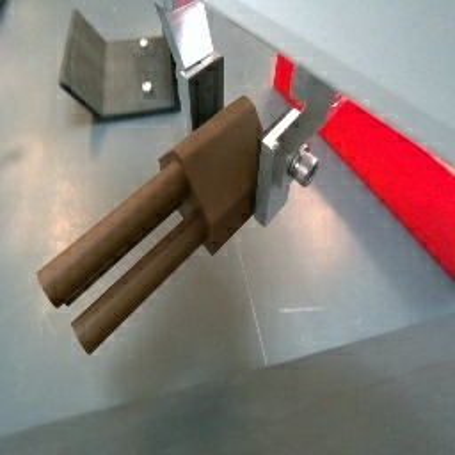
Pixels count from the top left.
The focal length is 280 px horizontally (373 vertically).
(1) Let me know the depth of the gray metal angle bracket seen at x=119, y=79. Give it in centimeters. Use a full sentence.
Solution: The distance from the camera to the gray metal angle bracket seen at x=119, y=79 comes out to 30.0 centimeters.
